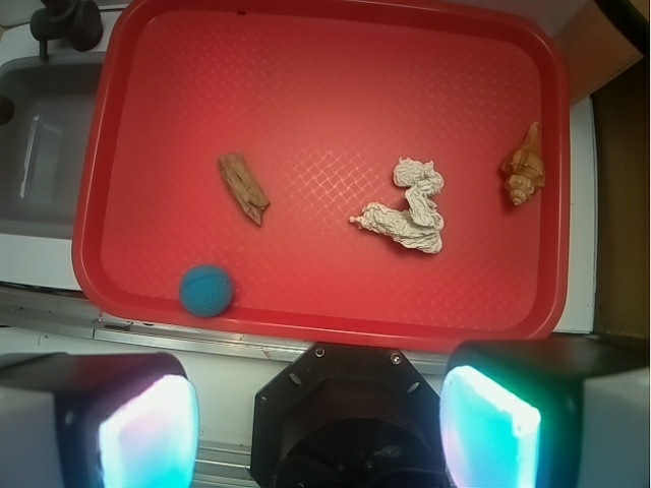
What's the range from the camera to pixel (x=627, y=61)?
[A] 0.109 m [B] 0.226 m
B

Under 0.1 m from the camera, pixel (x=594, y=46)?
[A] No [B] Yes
A

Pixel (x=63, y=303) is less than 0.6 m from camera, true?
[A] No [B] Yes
B

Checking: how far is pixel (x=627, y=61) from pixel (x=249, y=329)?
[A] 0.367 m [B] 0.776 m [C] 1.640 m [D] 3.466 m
A

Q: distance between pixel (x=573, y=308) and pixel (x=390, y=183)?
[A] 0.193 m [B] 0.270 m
A

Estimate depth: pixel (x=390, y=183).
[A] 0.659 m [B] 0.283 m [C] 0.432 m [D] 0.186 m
B

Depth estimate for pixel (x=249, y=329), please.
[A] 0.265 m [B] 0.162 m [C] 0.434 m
A

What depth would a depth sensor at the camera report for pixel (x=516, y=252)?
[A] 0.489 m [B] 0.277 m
B

